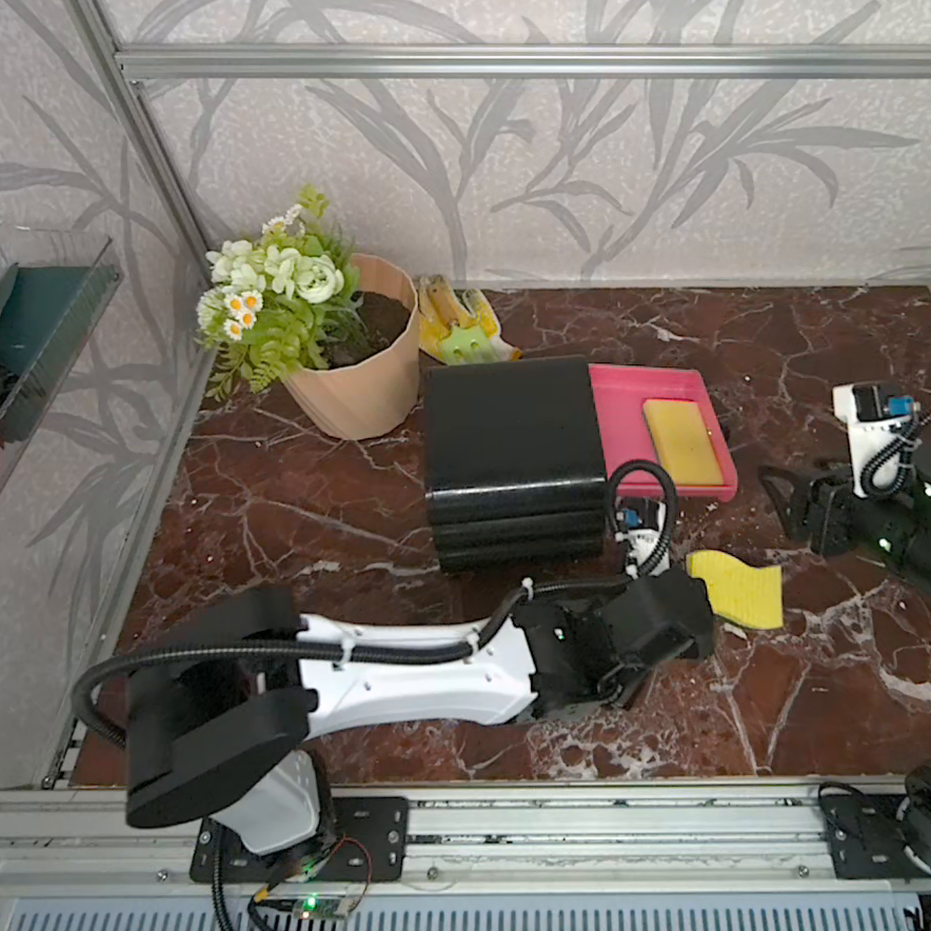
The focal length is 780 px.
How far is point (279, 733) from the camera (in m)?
0.41
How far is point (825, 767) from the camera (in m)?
0.80
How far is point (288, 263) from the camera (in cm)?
80.3
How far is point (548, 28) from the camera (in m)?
0.95
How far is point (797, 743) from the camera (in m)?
0.81
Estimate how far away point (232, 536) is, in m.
0.96
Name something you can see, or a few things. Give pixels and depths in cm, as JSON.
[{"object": "green white artificial flowers", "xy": [273, 299], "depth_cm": 81.3}, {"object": "dark green trowel", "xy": [25, 332], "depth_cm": 74.1}, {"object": "beige flower pot", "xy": [361, 395], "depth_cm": 94.3}]
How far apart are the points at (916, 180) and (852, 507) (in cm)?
68.9
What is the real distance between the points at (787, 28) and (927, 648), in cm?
74.8
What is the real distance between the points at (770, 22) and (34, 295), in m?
0.88
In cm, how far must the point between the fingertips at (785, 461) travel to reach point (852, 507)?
10.2
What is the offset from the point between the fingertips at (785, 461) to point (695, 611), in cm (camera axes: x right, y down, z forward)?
-10.7, 9.7, -13.0
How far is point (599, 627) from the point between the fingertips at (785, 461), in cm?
24.2
